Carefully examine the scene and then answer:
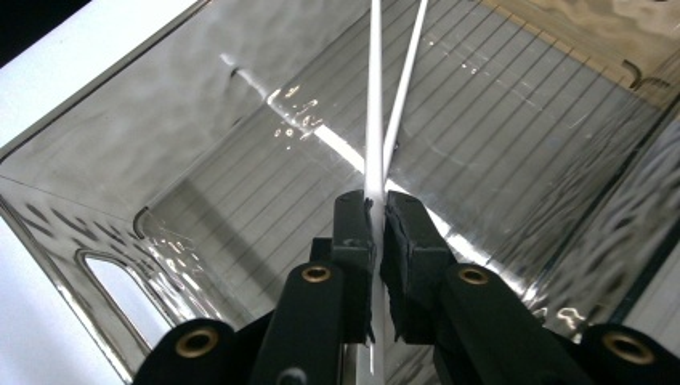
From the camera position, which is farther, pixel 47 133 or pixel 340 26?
pixel 340 26

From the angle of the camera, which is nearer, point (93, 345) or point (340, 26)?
point (93, 345)

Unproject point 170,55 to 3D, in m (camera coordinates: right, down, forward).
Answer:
(-0.068, -0.056, 0.140)

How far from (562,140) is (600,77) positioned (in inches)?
1.82

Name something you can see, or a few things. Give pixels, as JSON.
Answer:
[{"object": "white chopstick", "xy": [372, 97]}]

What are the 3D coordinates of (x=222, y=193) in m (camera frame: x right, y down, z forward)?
(-0.064, 0.000, 0.190)

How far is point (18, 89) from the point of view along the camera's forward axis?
0.225 meters

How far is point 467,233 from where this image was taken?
17.2 cm

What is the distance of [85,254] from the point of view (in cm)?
12.6

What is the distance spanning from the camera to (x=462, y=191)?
7.03 inches

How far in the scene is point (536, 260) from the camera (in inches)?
6.49

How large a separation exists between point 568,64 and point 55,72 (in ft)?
1.042

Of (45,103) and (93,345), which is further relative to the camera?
(45,103)

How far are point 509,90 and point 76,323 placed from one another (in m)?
0.261

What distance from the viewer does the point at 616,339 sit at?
5.5cm

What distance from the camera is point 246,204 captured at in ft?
0.613

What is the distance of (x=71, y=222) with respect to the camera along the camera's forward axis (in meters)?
0.135

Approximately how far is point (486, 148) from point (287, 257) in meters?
0.119
